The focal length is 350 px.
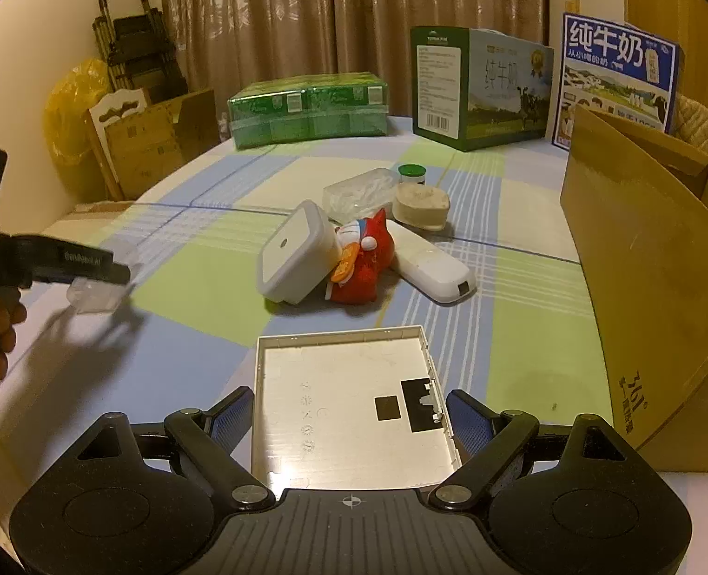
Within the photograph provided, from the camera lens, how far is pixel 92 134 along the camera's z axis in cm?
101.9

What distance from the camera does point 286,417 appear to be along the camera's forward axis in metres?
0.134

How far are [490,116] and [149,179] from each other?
1.179 metres

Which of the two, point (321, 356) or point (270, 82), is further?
point (270, 82)

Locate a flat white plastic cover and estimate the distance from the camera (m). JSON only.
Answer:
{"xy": [347, 384], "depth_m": 0.146}

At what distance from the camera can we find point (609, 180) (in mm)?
207

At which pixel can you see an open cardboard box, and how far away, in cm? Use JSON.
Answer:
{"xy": [639, 267], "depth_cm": 15.5}

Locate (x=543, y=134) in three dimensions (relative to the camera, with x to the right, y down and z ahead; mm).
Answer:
(387, -320, 590)

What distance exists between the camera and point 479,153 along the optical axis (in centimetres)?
49.7

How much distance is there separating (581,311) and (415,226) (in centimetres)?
15.7

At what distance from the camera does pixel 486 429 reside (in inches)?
3.77

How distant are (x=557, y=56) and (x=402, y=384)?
0.708 metres

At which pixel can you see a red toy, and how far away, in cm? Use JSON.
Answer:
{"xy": [363, 267], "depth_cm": 22.7}

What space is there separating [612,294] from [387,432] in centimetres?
18.5

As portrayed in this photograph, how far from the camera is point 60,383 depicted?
19.0 centimetres

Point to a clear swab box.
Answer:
(359, 193)

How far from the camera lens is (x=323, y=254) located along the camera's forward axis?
220mm

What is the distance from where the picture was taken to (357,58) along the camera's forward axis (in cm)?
125.2

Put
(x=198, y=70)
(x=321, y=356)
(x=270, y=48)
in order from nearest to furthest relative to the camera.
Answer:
1. (x=321, y=356)
2. (x=270, y=48)
3. (x=198, y=70)

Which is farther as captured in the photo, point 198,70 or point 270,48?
point 198,70

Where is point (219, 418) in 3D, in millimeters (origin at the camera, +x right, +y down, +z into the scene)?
(-43, 41, 100)

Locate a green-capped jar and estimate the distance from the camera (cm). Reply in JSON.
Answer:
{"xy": [411, 173], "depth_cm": 35.5}

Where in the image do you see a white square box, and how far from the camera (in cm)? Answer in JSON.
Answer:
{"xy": [294, 254], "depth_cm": 22.1}
